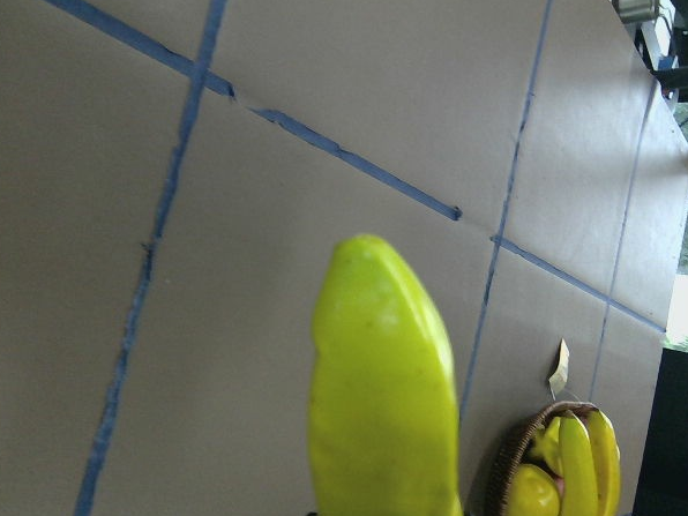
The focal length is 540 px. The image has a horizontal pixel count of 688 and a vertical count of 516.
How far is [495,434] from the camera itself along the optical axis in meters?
0.57

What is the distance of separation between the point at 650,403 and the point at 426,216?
2.217 ft

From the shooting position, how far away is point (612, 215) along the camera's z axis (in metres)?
0.71

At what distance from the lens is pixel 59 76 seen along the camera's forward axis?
26.6 centimetres

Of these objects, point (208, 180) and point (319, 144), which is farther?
point (319, 144)

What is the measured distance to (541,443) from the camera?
22.88 inches

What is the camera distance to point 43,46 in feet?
0.85

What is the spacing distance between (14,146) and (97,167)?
3.8 centimetres

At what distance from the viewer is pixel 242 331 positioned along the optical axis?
353 mm

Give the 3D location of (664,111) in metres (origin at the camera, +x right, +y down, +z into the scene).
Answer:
(0.481, -0.220, 0.795)

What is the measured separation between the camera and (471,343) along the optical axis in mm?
525

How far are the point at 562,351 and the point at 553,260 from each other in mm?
121

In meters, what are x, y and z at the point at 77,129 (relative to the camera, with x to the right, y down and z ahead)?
(-0.135, -0.065, 0.275)

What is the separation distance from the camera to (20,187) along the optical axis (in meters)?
0.26

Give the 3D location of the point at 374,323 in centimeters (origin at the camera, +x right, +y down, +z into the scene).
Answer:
(0.8, 1.7, 14.2)

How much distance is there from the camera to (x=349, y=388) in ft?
0.45

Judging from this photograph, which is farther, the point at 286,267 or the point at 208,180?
the point at 286,267

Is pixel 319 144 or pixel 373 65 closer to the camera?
pixel 319 144

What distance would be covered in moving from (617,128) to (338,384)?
2.245ft

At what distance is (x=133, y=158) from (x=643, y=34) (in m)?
0.71

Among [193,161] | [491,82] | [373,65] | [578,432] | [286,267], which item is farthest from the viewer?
[578,432]

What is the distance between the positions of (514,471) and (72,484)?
427mm

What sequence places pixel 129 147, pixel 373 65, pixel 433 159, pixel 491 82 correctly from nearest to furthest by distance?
pixel 129 147 → pixel 373 65 → pixel 433 159 → pixel 491 82
